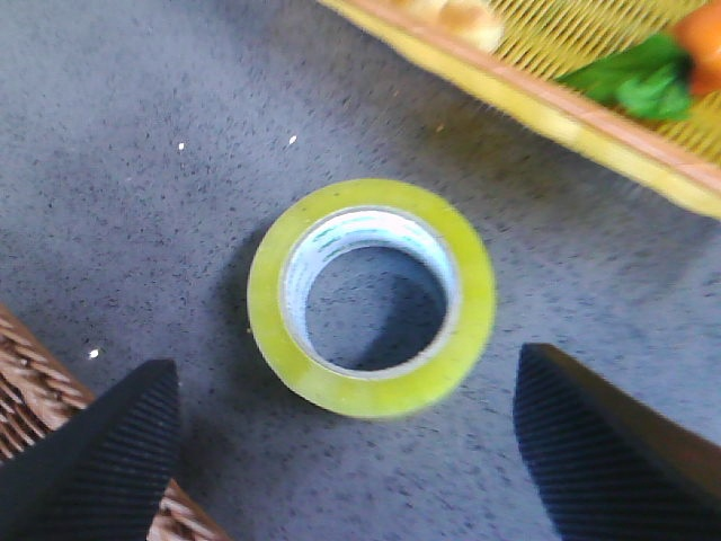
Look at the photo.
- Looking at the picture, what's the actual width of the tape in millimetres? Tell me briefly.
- The real-world width of the tape is close to 114mm.
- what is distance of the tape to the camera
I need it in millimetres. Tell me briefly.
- The tape is at a depth of 275mm.
